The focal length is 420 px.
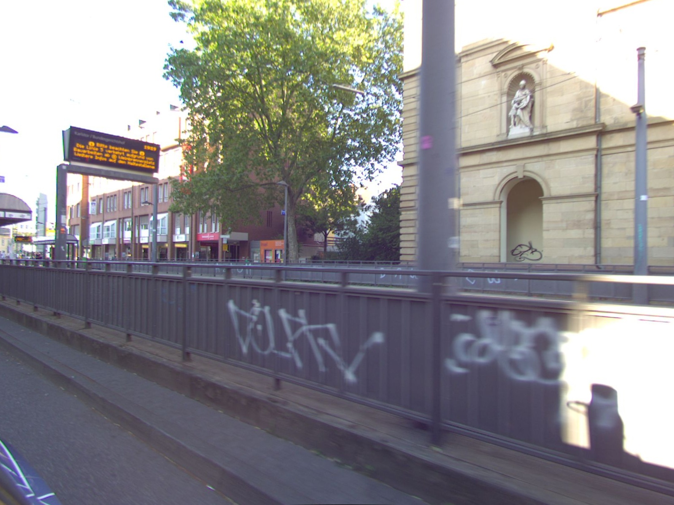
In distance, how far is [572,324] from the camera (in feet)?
28.8

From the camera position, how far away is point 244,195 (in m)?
31.2

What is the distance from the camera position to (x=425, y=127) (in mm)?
2556

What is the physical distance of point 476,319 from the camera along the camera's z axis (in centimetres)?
954

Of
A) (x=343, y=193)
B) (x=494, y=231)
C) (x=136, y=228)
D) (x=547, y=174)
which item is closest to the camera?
(x=547, y=174)

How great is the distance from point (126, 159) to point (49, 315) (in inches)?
122

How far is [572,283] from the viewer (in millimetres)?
11484

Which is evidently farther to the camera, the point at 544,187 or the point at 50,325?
the point at 544,187

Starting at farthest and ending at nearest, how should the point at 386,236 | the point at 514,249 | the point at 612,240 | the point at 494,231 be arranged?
the point at 386,236
the point at 514,249
the point at 494,231
the point at 612,240

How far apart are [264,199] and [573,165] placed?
24522 mm

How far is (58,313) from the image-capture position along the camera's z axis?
6.91m

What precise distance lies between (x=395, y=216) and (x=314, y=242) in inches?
913

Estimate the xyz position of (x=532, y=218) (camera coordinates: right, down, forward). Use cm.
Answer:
(975, -165, 2082)

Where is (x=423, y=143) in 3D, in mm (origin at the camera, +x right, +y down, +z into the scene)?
(539, -658, 2600)

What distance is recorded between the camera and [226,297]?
1477 centimetres

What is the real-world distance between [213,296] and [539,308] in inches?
413

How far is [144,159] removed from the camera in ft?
27.9

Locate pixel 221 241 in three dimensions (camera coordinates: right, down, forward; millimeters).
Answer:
(-10882, -1013, 39724)

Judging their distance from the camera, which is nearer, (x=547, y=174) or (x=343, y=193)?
(x=547, y=174)

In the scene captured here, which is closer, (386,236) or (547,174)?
(547,174)

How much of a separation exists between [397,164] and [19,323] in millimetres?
17798

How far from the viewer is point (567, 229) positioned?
16.5m

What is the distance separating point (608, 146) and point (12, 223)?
22.2 m
